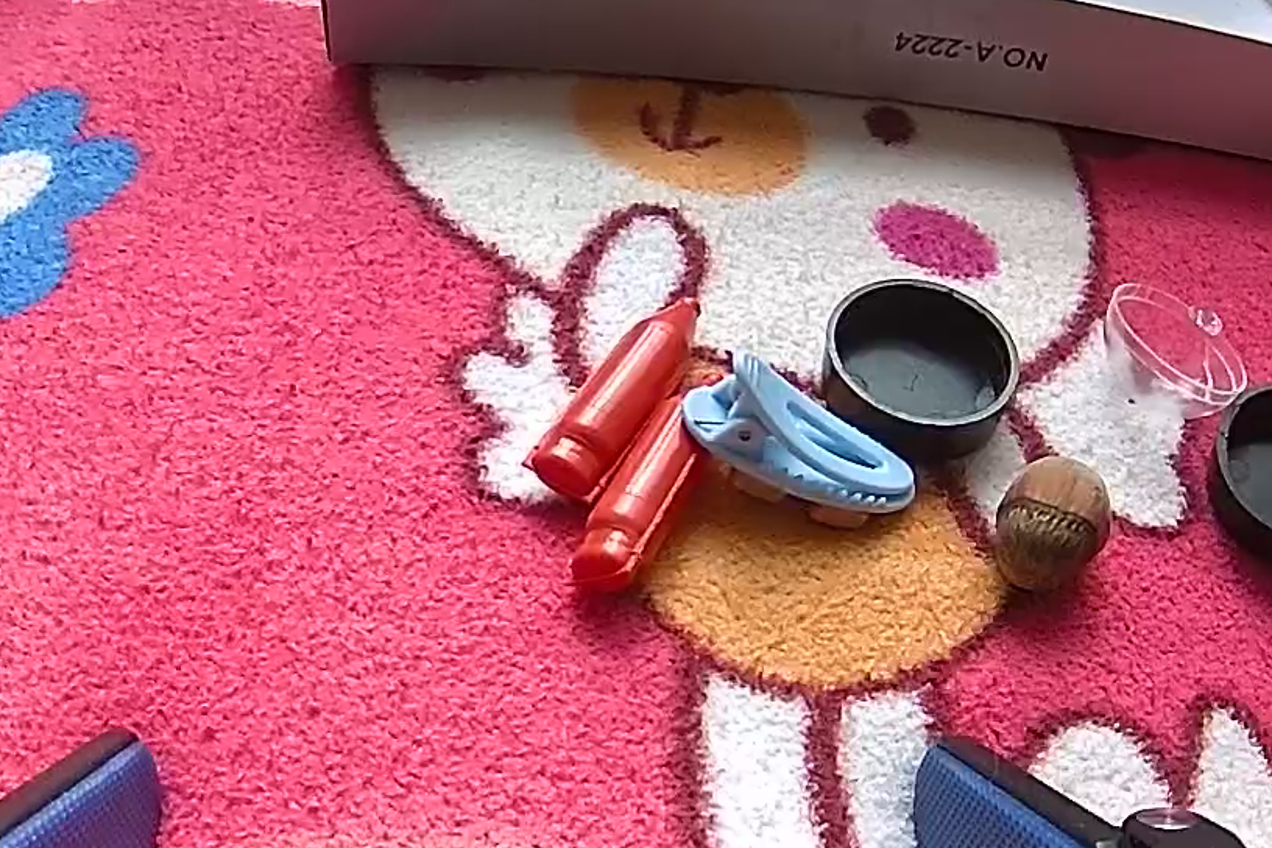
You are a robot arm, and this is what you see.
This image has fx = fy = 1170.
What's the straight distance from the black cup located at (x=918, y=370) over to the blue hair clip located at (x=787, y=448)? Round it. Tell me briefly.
Close to 4 centimeters.

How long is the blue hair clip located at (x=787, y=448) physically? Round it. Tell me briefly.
Looks like 3 centimeters.

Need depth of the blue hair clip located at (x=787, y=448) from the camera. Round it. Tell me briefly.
17 centimeters or so.

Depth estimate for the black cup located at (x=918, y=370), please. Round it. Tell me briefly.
Somewhere near 19 centimeters.

